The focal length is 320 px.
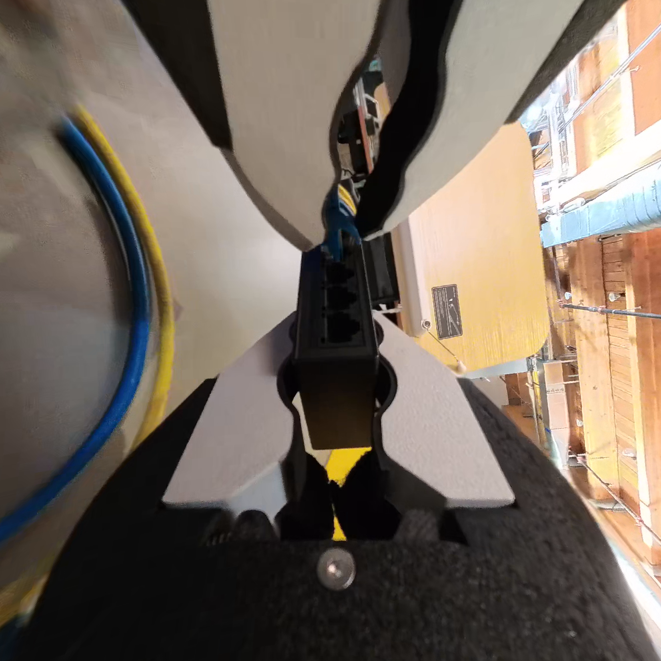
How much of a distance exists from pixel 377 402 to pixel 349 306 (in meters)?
0.035

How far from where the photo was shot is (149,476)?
0.067 metres

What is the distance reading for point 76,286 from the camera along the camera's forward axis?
4.86 inches

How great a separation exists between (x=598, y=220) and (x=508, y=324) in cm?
357.3

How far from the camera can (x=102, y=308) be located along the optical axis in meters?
0.132

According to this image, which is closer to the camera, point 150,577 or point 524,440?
point 150,577

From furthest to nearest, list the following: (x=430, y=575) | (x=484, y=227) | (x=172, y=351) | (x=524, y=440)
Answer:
1. (x=484, y=227)
2. (x=172, y=351)
3. (x=524, y=440)
4. (x=430, y=575)

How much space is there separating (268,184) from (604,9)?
0.073 metres

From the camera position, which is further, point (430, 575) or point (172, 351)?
point (172, 351)

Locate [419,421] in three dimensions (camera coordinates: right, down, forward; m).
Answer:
(0.022, 0.023, 0.078)

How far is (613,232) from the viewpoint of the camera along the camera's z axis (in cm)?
288.9

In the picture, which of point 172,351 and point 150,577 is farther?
point 172,351

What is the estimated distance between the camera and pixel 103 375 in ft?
0.414

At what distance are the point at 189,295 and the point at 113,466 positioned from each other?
93mm

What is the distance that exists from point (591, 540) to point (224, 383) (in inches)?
3.47

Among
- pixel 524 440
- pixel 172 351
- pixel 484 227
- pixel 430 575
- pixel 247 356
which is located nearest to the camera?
pixel 430 575

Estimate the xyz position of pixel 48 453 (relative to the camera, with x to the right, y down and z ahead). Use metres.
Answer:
(-0.089, 0.039, 0.103)

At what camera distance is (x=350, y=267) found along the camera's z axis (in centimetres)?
11.6

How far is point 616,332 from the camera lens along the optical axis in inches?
170.05

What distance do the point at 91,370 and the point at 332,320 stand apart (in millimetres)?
93

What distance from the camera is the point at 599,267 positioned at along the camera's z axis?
4440 millimetres

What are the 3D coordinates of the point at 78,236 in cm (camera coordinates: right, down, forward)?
(-9.5, -3.6, 12.8)

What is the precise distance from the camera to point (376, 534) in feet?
0.262
